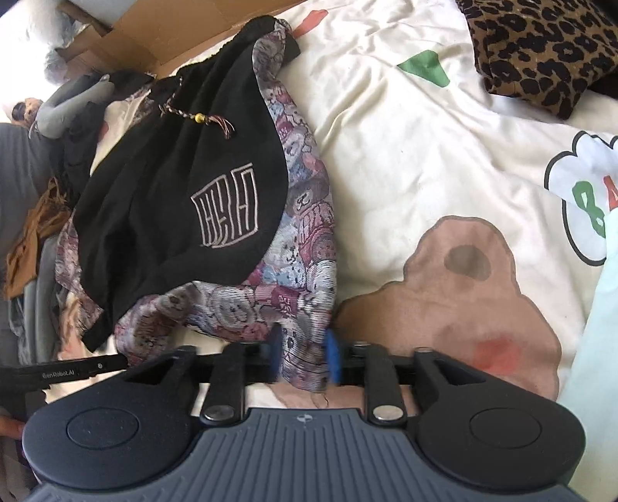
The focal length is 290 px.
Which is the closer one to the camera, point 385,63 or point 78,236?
point 385,63

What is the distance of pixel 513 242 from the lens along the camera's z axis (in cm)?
15.8

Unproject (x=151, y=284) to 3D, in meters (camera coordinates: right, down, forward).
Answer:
(-0.178, 0.024, 0.297)

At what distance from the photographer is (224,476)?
0.129 ft

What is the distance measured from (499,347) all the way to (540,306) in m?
0.040

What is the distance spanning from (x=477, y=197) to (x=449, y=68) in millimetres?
144

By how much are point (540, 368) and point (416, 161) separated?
0.589 ft

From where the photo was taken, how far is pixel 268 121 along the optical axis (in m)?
0.268

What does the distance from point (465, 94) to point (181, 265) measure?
1.062ft

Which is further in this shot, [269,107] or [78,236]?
[78,236]

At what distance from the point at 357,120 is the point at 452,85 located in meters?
0.100

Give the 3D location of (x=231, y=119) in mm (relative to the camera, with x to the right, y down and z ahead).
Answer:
(-83, -160, 285)

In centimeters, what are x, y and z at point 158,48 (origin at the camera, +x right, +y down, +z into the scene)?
(-41.9, -61.1, 56.2)

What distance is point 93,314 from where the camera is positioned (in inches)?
14.00

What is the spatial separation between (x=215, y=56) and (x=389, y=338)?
1.495 ft

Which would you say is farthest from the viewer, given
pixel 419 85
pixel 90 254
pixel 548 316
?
pixel 90 254

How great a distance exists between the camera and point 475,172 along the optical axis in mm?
179

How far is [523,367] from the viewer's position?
0.137 meters

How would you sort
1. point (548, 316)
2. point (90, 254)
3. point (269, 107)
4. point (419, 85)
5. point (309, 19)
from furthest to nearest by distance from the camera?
point (90, 254)
point (309, 19)
point (269, 107)
point (419, 85)
point (548, 316)

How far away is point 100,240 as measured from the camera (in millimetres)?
369

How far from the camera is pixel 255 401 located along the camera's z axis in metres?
0.218

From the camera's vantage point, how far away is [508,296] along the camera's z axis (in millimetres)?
154

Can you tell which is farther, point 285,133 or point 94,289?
point 94,289
